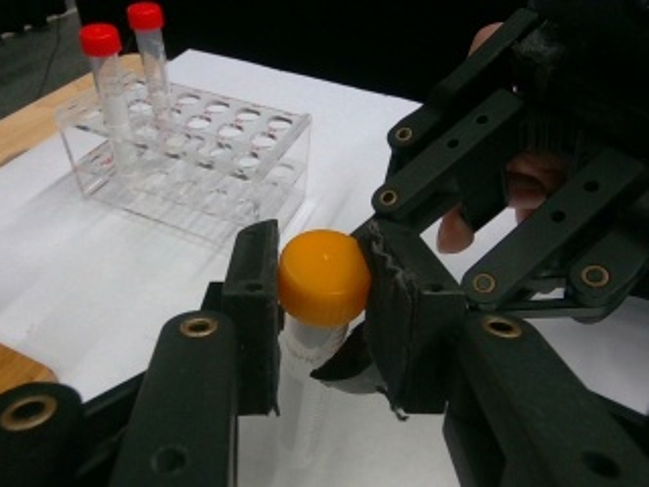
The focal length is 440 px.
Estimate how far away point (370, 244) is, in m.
0.095
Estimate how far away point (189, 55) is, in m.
0.538
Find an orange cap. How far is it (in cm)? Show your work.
Location: (325, 279)
Edge pixels: (324, 230), (324, 325)
Apparent span = 325 - 230 = 95 px
Actual span: about 2.2 cm
Depth = focal length * actual span / apparent span = 440 * 2.2 / 95 = 10.2 cm
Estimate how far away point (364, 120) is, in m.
0.438
